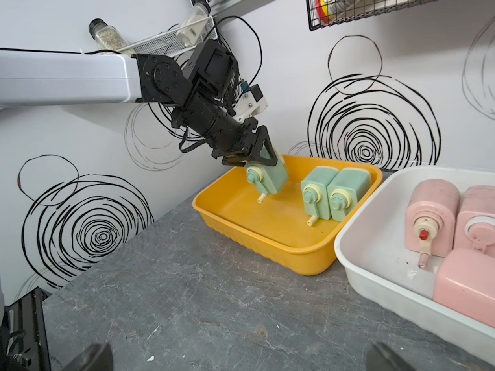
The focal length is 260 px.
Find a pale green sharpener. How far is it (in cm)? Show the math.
Position in the image: (314, 184)
Endpoints: (311, 225), (322, 166)
Apparent size = √((322 - 311)² + (225 - 166)²) = 60 px
Real size ≈ 10.8 cm
Distance from the camera = focal length × real size / apparent size = 260 × 10.8 / 60 = 46.8 cm
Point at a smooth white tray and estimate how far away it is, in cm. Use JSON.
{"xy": [375, 250], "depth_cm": 41.2}
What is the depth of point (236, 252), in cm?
52.9
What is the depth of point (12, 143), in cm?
58.4
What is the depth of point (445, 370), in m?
0.276
